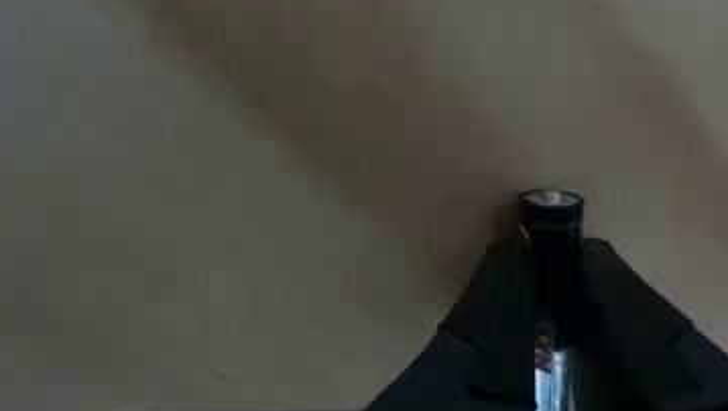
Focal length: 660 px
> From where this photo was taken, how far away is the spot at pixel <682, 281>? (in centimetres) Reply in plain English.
The depth of the spot at pixel <682, 281> is 11 cm.
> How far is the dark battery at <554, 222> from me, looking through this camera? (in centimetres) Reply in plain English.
Along the camera's viewing axis, the dark battery at <554, 222> is 10 cm out.
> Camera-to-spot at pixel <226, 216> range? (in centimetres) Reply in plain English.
From the lens, the spot at pixel <226, 216> is about 10 cm away.
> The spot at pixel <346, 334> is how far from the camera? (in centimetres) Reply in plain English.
Relative to the camera, the spot at pixel <346, 334> sits at a depth of 11 cm.
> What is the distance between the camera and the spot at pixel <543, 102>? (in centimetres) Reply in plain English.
In camera coordinates, the spot at pixel <543, 102> has a depth of 10 cm.
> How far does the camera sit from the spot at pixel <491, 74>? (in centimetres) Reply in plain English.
From the viewpoint of this photo, the spot at pixel <491, 74> is 10 cm away.
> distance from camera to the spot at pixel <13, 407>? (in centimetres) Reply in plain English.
The camera is separated from the spot at pixel <13, 407> by 11 cm.
